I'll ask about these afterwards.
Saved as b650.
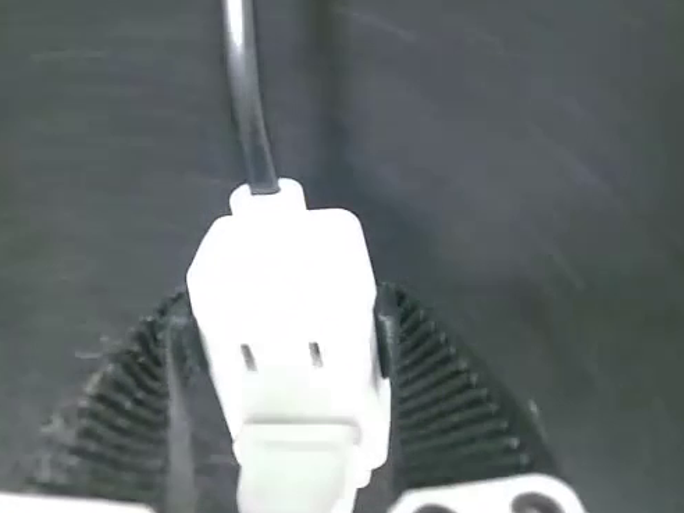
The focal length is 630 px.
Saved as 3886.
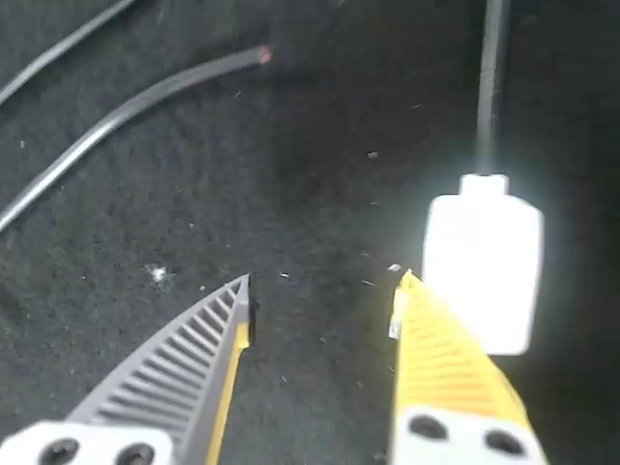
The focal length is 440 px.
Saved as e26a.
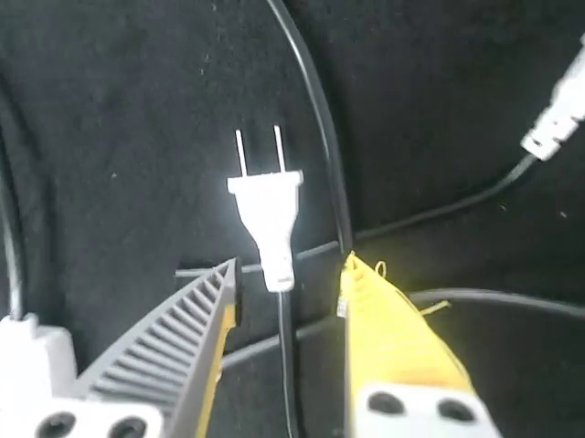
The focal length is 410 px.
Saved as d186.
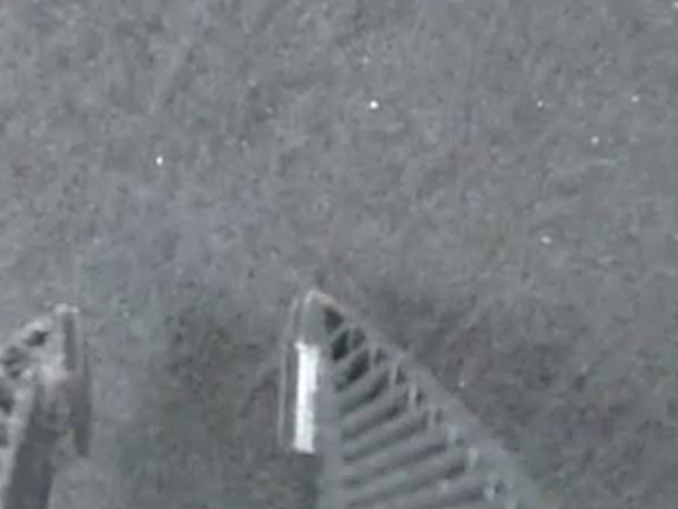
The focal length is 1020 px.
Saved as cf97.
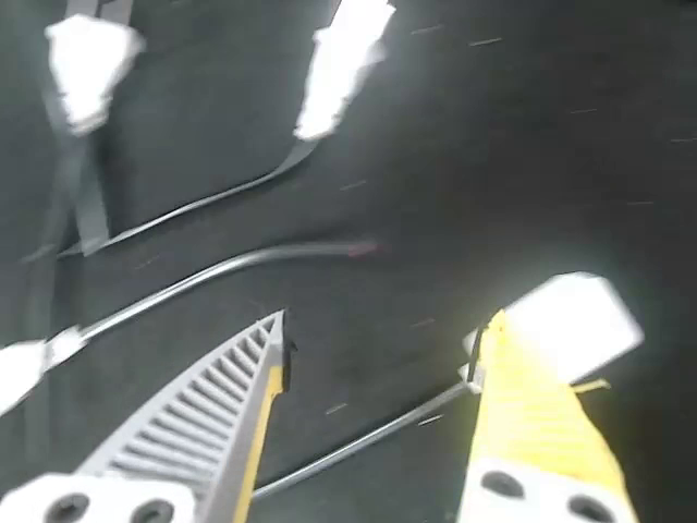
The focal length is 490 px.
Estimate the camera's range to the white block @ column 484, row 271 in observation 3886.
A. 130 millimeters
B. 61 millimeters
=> A
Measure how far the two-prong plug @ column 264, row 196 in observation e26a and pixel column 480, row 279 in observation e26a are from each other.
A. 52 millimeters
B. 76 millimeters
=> B
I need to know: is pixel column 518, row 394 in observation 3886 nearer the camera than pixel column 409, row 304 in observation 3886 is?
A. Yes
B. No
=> B
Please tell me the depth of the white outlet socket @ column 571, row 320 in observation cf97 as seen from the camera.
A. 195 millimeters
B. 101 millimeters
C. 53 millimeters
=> A
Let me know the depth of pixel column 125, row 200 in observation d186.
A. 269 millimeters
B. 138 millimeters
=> B
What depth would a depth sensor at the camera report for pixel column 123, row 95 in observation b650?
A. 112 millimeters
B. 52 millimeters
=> A
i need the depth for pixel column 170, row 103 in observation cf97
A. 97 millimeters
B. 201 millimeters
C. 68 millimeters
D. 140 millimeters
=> B
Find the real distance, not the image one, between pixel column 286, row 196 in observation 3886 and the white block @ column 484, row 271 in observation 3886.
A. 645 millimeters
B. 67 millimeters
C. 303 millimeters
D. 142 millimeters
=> B
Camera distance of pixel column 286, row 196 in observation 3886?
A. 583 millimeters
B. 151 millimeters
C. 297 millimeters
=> B
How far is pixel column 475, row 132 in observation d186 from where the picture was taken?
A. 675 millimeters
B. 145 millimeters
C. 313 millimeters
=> B
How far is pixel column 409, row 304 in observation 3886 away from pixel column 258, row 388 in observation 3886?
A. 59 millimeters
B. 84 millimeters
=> B
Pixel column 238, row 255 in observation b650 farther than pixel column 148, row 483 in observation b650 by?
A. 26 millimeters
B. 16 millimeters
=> A
